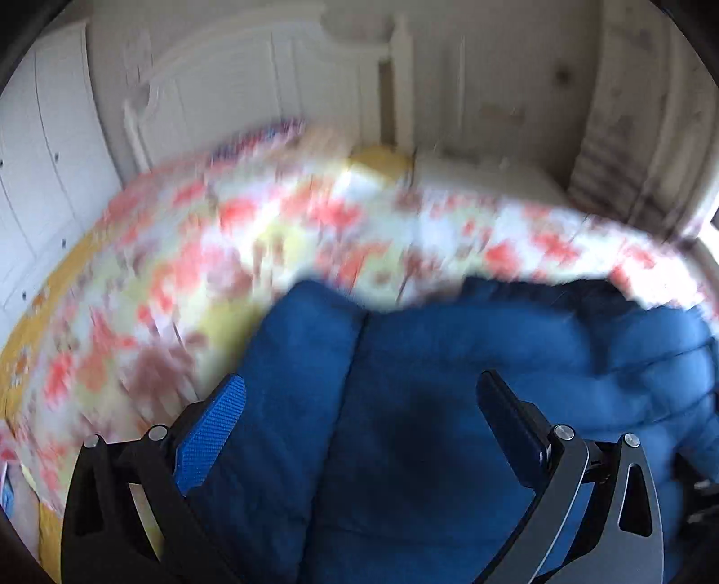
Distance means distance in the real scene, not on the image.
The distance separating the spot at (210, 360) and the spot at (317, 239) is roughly 7 inches.
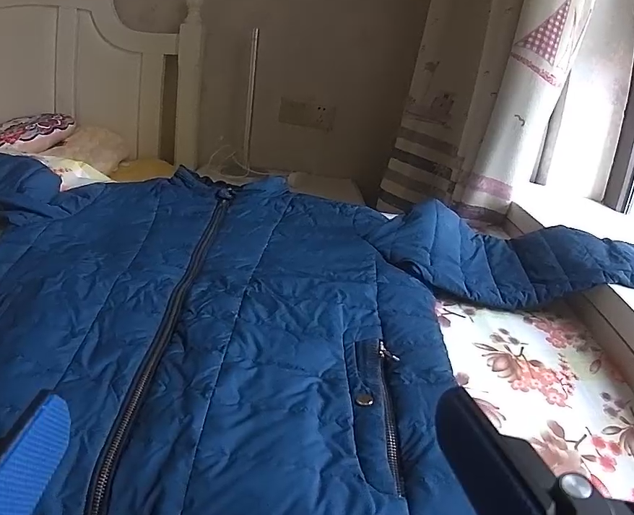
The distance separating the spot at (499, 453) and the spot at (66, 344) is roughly 16 inches.
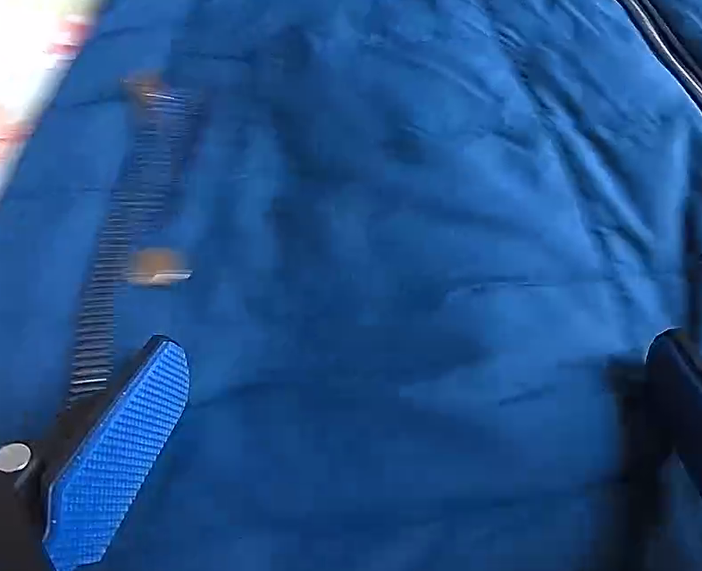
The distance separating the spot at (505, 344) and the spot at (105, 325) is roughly 4 inches.
